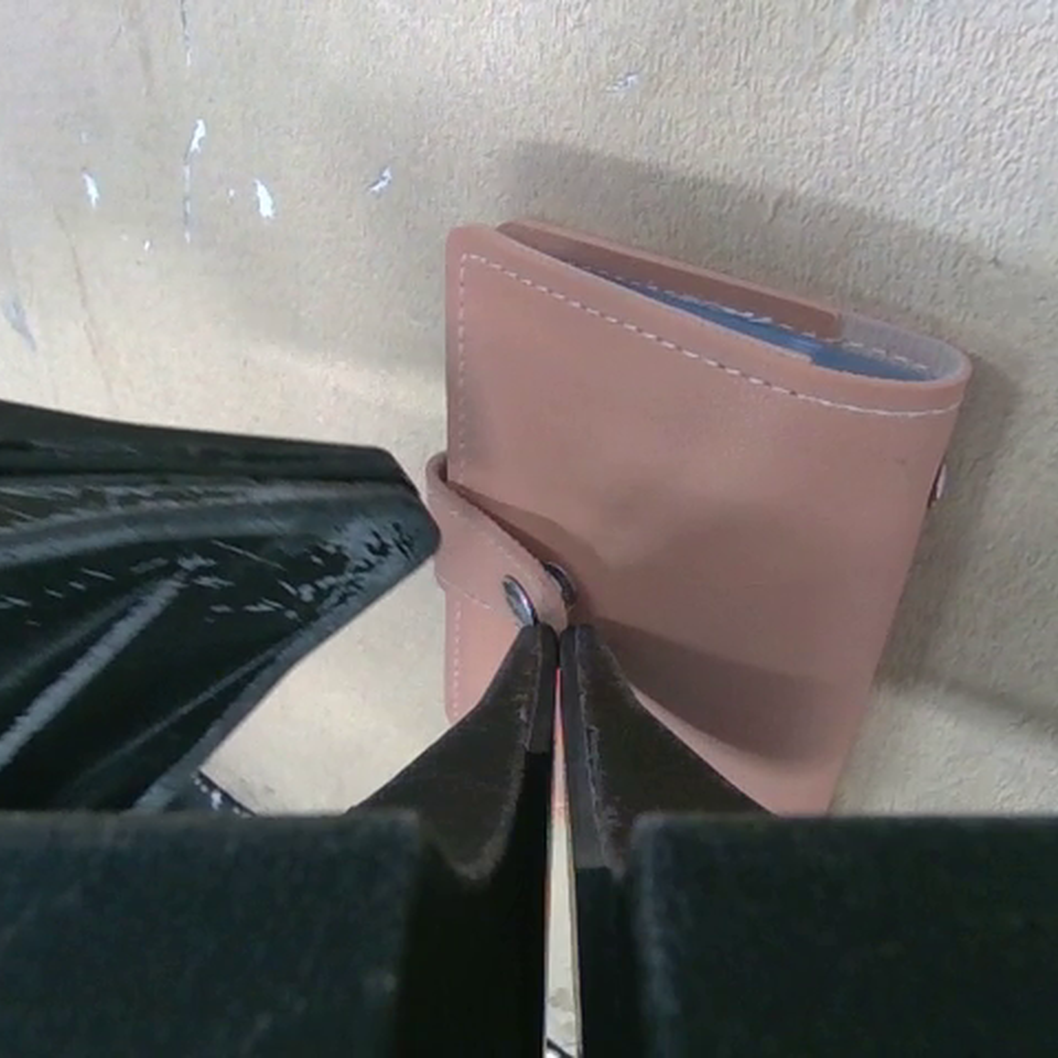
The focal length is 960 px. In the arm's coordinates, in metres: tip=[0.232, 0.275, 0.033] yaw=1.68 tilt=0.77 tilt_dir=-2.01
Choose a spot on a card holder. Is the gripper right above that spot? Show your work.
Card holder: at (684, 472)
Where the gripper would land: (654, 575)
Gap right in the image ≈ 0.019 m
Gap up in the image ≈ 0.034 m
Image right, in the arm's axes = (cos(yaw), sin(yaw)) = (cos(1.68), sin(1.68)) = (-0.109, 0.994)
Image up, in the arm's axes = (-sin(yaw), cos(yaw)) = (-0.994, -0.109)
Move = gap right × image right + gap up × image up = 0.019 × (-0.109, 0.994) + 0.034 × (-0.994, -0.109) = (-0.036, 0.015) m
Target = tip + move = (0.232, 0.275) + (-0.036, 0.015) = (0.196, 0.290) m
Length of the move = √((-0.036)² + 0.015²) = 0.039 m
Lined up (within 0.02 m)? 0.039 ≥ 0.02, so no
